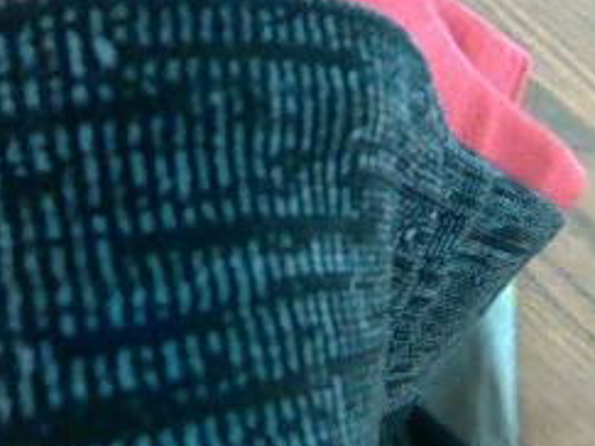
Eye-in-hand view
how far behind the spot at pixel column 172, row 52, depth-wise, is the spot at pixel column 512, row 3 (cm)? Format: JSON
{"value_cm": 33.0}
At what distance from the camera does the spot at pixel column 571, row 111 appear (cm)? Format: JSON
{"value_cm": 37.7}
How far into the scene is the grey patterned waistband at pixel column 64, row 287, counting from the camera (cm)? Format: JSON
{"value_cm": 5.7}
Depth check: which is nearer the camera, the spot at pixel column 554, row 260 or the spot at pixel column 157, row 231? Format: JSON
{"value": "spot at pixel column 157, row 231"}
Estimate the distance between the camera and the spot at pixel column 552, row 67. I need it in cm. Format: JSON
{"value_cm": 38.3}
